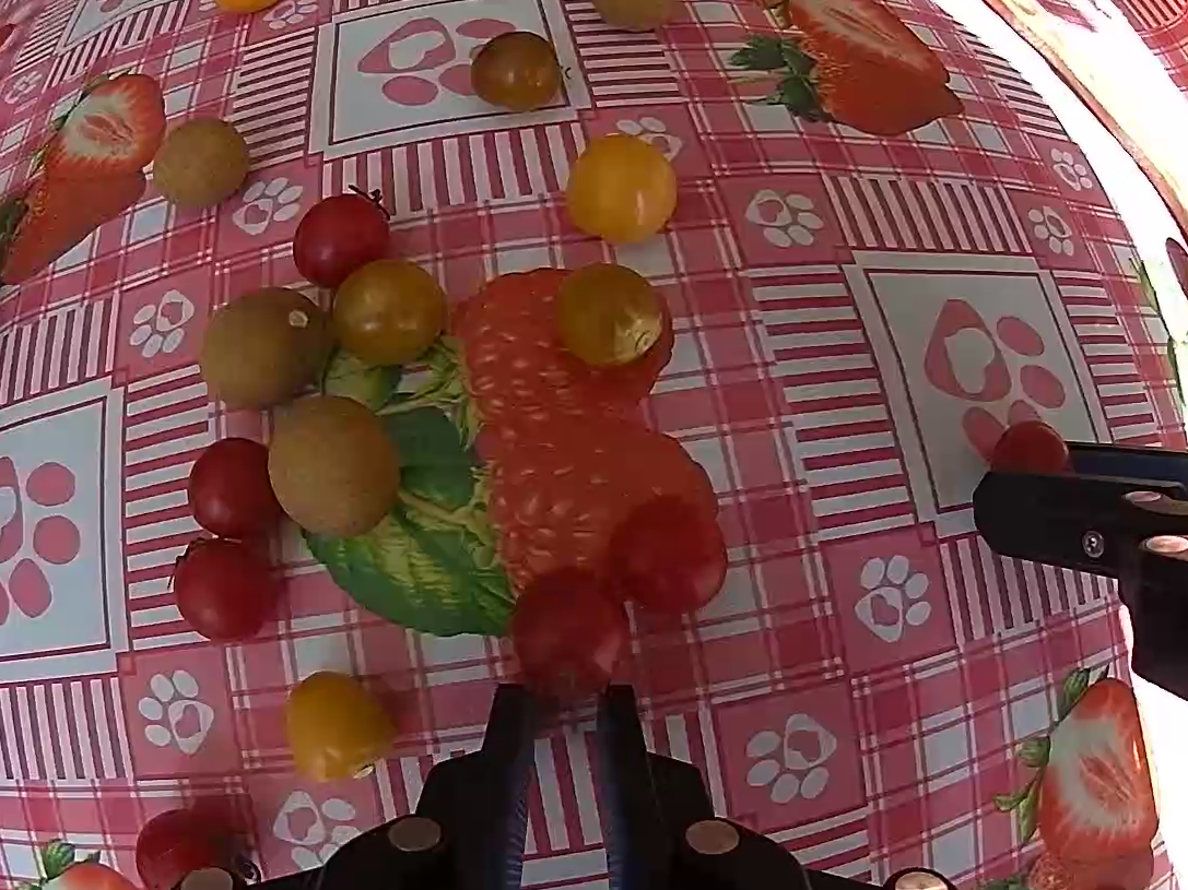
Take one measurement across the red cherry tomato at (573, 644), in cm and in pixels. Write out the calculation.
Actual span: about 2.2 cm
Endpoints: (551, 573), (589, 694)
Span in pixels = sqrt((589 - 551)^2 + (694 - 573)^2) = 127 px
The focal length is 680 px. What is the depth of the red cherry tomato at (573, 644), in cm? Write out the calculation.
Depth = focal length * actual span / span in pixels = 680 * 2.2 / 127 = 11.8 cm
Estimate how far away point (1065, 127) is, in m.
0.155
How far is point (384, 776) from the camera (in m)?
0.115
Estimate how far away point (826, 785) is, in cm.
11.8
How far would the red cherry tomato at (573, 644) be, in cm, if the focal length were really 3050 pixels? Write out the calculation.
Depth = focal length * actual span / span in pixels = 3050 * 2.2 / 127 = 52.8 cm
